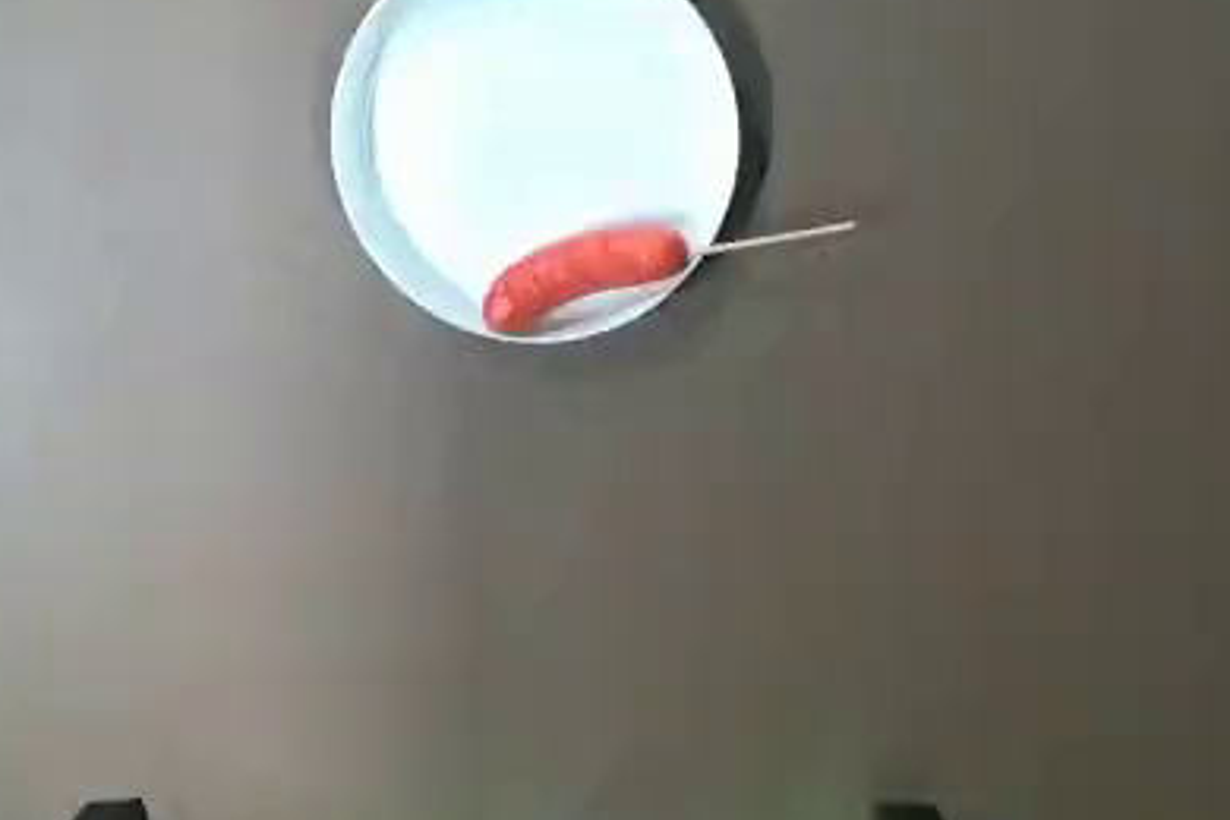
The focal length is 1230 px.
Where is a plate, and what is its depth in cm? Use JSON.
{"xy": [427, 67], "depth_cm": 55.5}
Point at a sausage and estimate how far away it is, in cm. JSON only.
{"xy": [585, 275], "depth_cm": 55.4}
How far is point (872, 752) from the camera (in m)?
0.647
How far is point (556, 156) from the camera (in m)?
0.564
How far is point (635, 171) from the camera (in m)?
0.565
